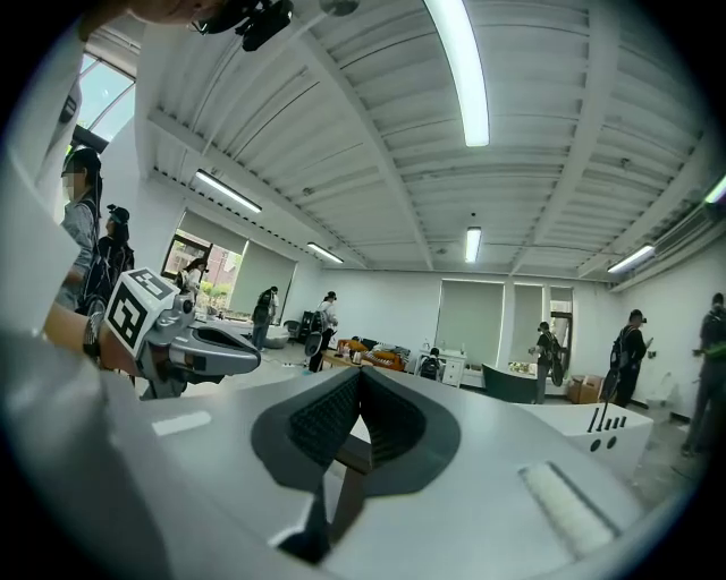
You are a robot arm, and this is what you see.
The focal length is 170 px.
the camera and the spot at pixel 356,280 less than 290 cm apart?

No.

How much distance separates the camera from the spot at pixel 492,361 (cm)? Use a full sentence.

The range from the camera to the spot at pixel 492,361 is 326.4 cm.

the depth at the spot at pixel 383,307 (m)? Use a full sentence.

Measured from the camera, the spot at pixel 383,307 is 4.811 m away.

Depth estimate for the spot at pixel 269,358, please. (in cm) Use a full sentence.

Seen from the camera, the spot at pixel 269,358 lies at a depth of 310.7 cm.

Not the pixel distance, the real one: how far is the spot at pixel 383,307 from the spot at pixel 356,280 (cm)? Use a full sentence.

distance from the spot at pixel 383,307 to the spot at pixel 356,280 is roughly 128.3 cm

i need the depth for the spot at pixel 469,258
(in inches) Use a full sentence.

From the lens, the spot at pixel 469,258 is about 111.2 in away.

